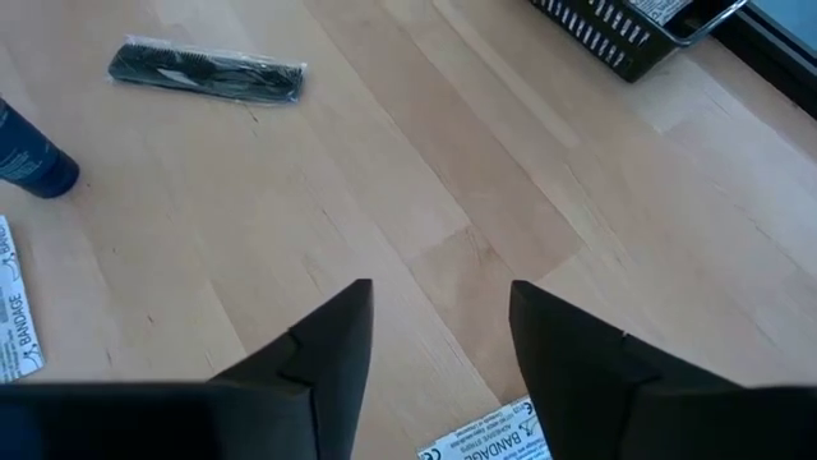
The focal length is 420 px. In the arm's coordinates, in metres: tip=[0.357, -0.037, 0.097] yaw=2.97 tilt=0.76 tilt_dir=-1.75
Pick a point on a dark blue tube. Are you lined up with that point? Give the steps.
Dark blue tube: at (38, 168)
Where the gripper would land if it went straight down: (426, 350)
Error right in the image ~ -0.206 m
Error up in the image ~ 0.089 m
Image right, in the arm's axes = (cos(yaw), sin(yaw)) = (cos(2.97), sin(2.97)) = (-0.985, 0.171)
Image up, in the arm's axes = (-sin(yaw), cos(yaw)) = (-0.171, -0.985)
Move = error right * image right + error up * image up = -0.206 * (-0.985, 0.171) + 0.089 * (-0.171, -0.985) = (0.188, -0.123) m
Goal = tip + move = (0.357, -0.037) + (0.188, -0.123) = (0.545, -0.160) m
Length of the move = sqrt(0.188**2 + (-0.123)**2) = 0.225 m
Lined up (within 0.02 m)? 0.225 >= 0.02, so no
